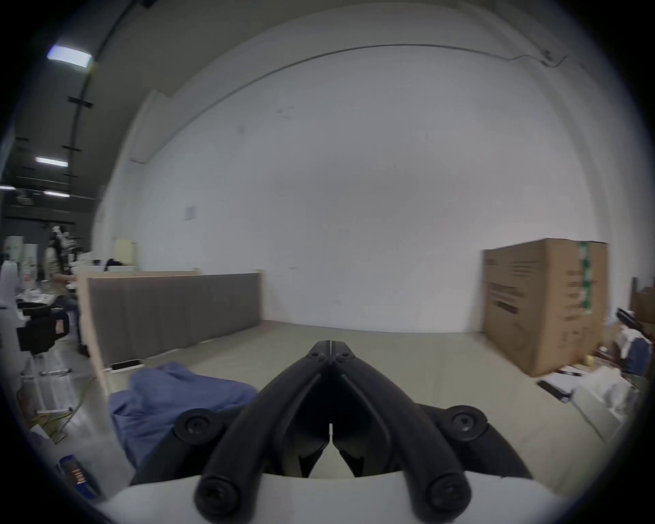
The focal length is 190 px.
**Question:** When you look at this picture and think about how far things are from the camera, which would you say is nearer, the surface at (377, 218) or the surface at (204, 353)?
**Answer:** The surface at (204, 353)

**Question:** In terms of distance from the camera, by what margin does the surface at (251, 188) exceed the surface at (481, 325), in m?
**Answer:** 0.602m

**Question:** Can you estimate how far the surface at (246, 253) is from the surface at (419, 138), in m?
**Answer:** 1.559m

